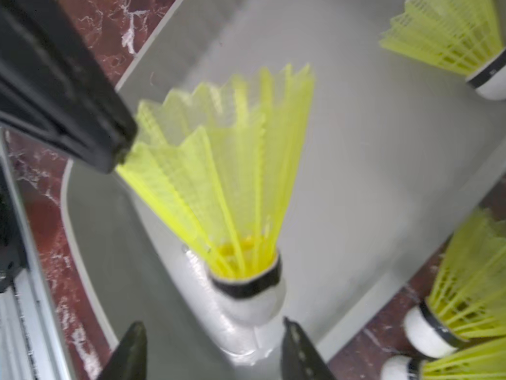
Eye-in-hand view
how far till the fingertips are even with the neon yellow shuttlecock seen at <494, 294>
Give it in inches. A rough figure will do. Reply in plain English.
The approach-axis offset between the TCP and the neon yellow shuttlecock seen at <494, 294> is 2 in.
